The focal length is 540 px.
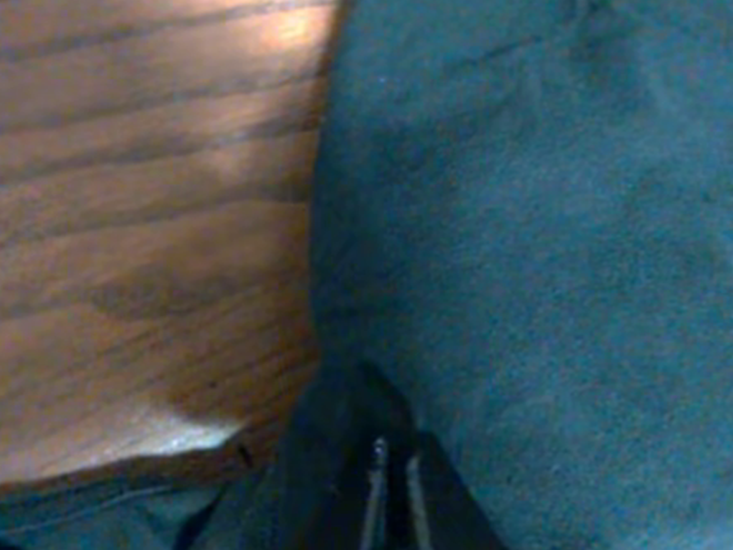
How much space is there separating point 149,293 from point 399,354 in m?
0.06

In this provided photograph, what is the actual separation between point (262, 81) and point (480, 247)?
0.07m

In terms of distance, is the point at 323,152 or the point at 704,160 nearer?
the point at 323,152

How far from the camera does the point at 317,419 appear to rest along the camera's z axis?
12.7cm

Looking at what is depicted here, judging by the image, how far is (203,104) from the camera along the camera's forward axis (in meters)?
0.13

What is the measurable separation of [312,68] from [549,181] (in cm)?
6.9

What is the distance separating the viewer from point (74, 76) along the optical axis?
117 mm

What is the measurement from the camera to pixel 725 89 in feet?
0.56

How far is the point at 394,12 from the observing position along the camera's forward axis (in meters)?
0.14

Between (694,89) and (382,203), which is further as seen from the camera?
(694,89)

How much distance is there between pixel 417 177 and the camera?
13.4cm

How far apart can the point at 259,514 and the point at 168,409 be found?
0.03m

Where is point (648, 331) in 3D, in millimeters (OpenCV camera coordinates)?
(77, 16, 143)

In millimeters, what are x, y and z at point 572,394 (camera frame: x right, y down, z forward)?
(52, 30, 133)

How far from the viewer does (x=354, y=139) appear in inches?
5.27

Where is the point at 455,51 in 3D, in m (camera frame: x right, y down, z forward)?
(0.024, -0.060, 0.143)

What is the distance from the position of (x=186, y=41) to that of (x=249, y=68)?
0.01m

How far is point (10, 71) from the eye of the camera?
0.373ft

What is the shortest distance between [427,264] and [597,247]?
5.0 cm

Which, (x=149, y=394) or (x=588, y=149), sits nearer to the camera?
(x=149, y=394)

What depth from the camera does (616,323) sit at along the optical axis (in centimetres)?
14.1
